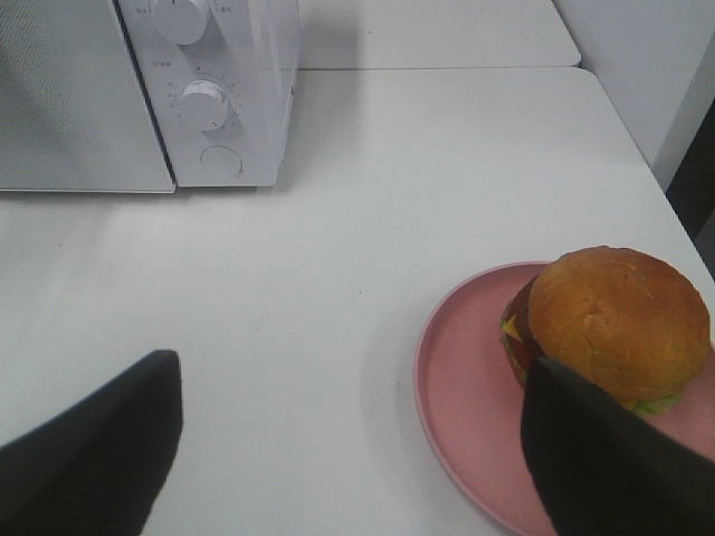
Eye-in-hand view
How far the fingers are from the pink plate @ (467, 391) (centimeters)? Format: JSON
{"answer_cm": 28}
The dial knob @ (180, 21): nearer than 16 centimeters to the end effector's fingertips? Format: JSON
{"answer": false}
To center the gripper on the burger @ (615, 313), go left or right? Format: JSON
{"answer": "right"}
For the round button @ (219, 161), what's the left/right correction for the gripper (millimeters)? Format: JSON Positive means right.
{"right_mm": -116}
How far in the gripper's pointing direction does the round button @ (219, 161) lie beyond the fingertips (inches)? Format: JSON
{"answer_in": 16}
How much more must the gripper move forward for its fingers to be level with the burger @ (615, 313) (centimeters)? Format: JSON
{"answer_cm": 16}
